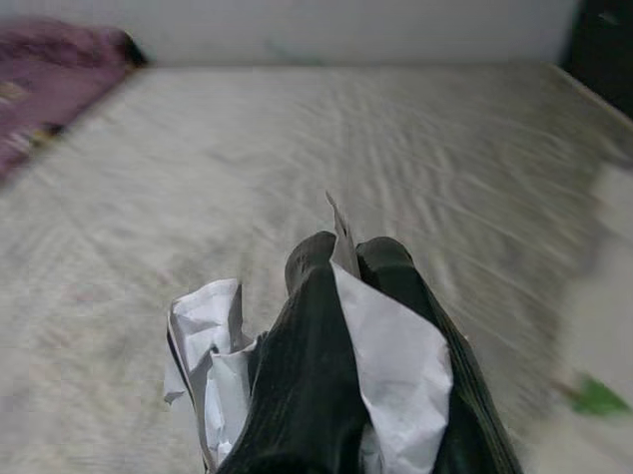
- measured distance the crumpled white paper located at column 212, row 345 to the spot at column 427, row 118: 926 mm
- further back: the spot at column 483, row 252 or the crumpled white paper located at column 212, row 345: The spot at column 483, row 252
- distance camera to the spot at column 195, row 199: 715 mm
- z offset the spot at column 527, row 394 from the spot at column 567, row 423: 119 mm
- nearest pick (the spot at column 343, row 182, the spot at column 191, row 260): The spot at column 191, row 260
